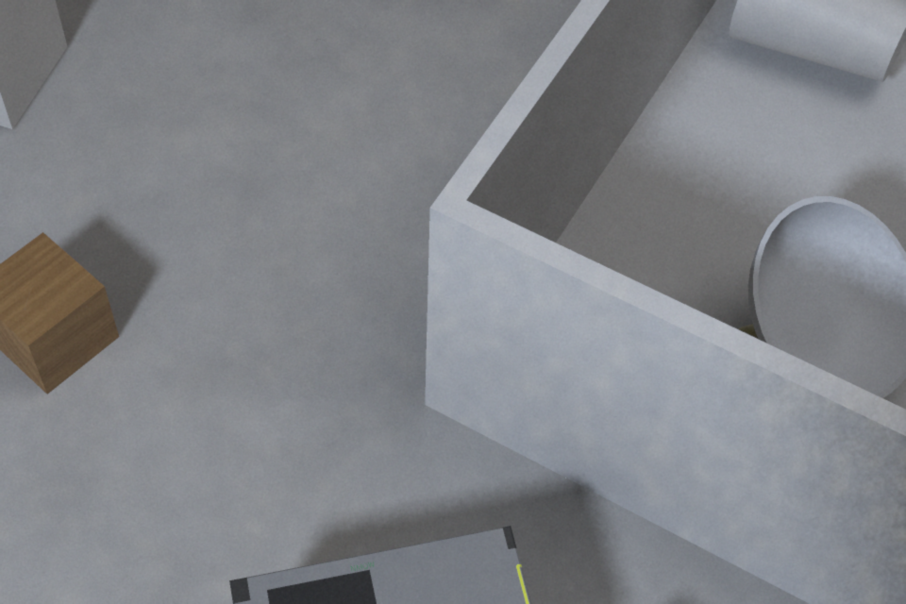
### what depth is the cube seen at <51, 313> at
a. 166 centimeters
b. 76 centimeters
b

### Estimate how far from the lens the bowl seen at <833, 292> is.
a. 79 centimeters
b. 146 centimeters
a

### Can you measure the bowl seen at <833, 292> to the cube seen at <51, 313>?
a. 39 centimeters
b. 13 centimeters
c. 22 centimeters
a

